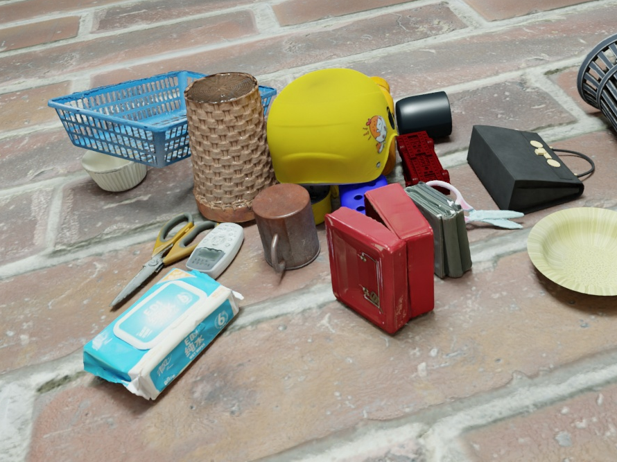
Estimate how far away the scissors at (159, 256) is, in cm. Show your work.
Opposite edges: (193, 218), (112, 309)
Actual size parallel to the image plane: about 19.5 cm
Size in the image = sqrt((193 - 112)^2 + (309 - 218)^2) = 122 px
Focal length: about 640 px
Distance from the camera = focal length * actual size / size in the image = 640 * 19.5 / 122 = 102.3 cm
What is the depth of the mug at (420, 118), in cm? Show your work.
Opposite edges: (395, 114), (451, 114)
Actual size parallel to the image plane: about 10.9 cm
Size in the image = 451 - 395 = 56 px
Distance from the camera = focal length * actual size / size in the image = 640 * 10.9 / 56 = 124.6 cm
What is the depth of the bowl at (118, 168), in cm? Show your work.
Opposite edges: (81, 159), (145, 176)
Actual size parallel to the image plane: about 12.6 cm
Size in the image = sqrt((145 - 81)^2 + (176 - 159)^2) = 66 px
Distance from the camera = focal length * actual size / size in the image = 640 * 12.6 / 66 = 122.2 cm
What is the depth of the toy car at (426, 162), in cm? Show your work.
Opposite edges: (416, 132), (427, 181)
Actual size parallel to the image plane: about 8.8 cm
Size in the image = sqrt((427 - 416)^2 + (181 - 132)^2) = 50 px
Distance from the camera = focal length * actual size / size in the image = 640 * 8.8 / 50 = 112.6 cm
